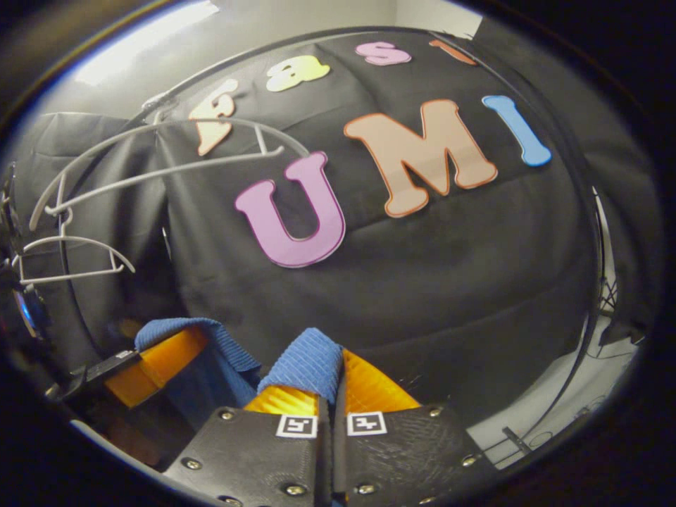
What distance is the spot at pixel <409, 196> from the camera at?
1) 49.8 cm
2) 72.6 cm
-> 1
What is the depth value of the spot at pixel <410, 260>?
1) 7.9 cm
2) 28.2 cm
3) 14.9 cm
4) 53.4 cm
-> 4
Compute the depth of the spot at pixel <410, 339> in camera coordinates.
1) 53.9 cm
2) 25.3 cm
3) 115.0 cm
-> 1
Estimate the camera's range to the spot at pixel <477, 146>.
1) 91.7 cm
2) 22.0 cm
3) 44.9 cm
-> 3
What's the distance from my viewpoint to the spot at pixel <394, 296>?
1) 30.7 cm
2) 54.9 cm
-> 2
What's the depth of the spot at pixel <154, 282> in this frame?
1) 29.9 cm
2) 55.4 cm
3) 102.7 cm
4) 190.4 cm
-> 2
What's the range from the camera to the spot at pixel <296, 195>?
1) 58.4 cm
2) 604.0 cm
3) 127.2 cm
4) 277.2 cm
-> 1
